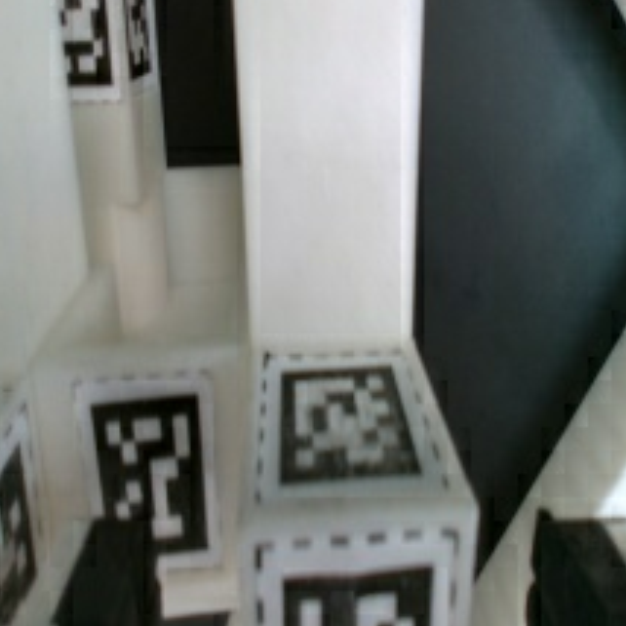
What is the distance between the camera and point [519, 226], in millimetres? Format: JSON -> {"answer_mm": 191}
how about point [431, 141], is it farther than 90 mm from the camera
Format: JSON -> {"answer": true}
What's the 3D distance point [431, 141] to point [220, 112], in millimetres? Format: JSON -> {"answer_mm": 82}
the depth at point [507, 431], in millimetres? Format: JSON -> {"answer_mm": 210}
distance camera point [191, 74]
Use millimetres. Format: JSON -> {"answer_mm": 172}
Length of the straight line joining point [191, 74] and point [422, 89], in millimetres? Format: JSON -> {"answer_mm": 88}
